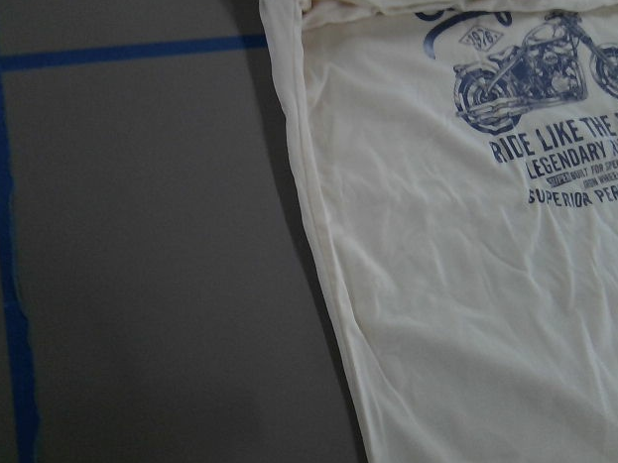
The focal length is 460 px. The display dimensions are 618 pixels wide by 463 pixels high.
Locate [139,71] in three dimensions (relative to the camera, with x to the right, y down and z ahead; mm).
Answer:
(-97, -92, 266)

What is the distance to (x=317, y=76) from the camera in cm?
28.8

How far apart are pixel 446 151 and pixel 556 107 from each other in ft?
0.314

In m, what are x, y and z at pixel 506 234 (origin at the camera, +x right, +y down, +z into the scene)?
(0.119, 0.002, 0.280)

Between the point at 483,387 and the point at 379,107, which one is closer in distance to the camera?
the point at 483,387

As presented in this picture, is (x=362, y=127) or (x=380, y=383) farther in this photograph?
(x=362, y=127)

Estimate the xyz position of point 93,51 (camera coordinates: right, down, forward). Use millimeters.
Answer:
(-123, -103, 263)

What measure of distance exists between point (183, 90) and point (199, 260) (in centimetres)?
10.2

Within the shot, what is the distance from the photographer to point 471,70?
0.312 m

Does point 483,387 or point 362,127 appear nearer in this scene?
point 483,387

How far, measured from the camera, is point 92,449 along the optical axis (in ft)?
0.673

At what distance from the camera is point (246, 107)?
27.3cm

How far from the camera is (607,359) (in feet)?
0.891

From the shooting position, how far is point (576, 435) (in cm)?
25.3

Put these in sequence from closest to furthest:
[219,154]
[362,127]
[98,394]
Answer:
[98,394] < [219,154] < [362,127]

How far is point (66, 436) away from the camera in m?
0.204

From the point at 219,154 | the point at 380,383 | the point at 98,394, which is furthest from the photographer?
the point at 219,154

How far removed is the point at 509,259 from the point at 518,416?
3.49 inches

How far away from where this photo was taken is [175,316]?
22.9 centimetres

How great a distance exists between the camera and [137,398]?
215 mm

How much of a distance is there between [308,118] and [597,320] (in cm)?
21.3

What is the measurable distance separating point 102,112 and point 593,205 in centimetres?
30.6

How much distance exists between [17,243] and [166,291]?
0.075 metres
